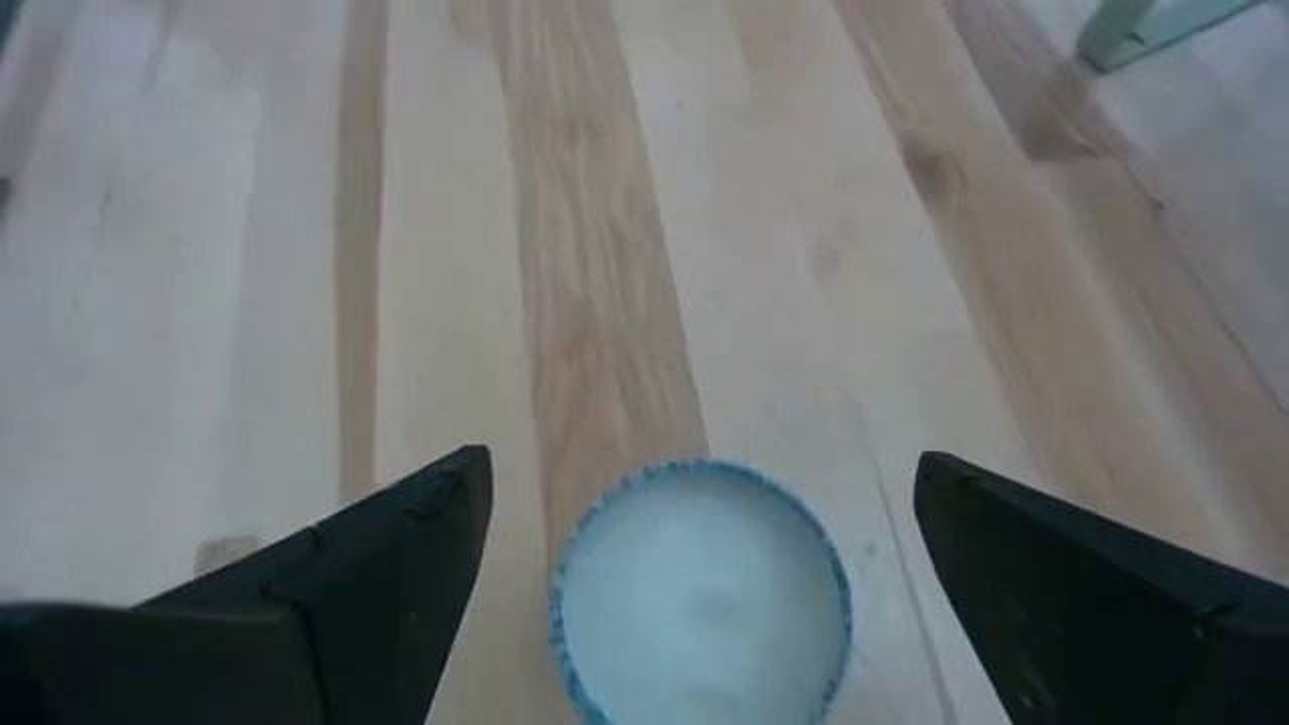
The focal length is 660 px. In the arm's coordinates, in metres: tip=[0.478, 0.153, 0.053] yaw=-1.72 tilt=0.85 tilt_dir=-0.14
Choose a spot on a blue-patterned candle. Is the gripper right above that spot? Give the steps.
Blue-patterned candle: pixel (701, 585)
Spot straight below the gripper: (695, 527)
Offset right in the image ≈ 0.001 m
Offset up in the image ≈ -0.012 m
Image right, in the arm's axes = (cos(yaw), sin(yaw)) = (cos(-1.72), sin(-1.72)) = (-0.149, -0.989)
Image up, in the arm's axes = (-sin(yaw), cos(yaw)) = (0.989, -0.149)
Move = offset right × image right + offset up × image up = 0.001 × (-0.149, -0.989) + (-0.012) × (0.989, -0.149) = (-0.012, 0.001) m
Target = tip + move = (0.478, 0.153) + (-0.012, 0.001) = (0.466, 0.154) m
Length of the move = √((-0.012)² + 0.001²) = 0.012 m
Lined up (within 0.02 m)? 0.012 < 0.02, so yes
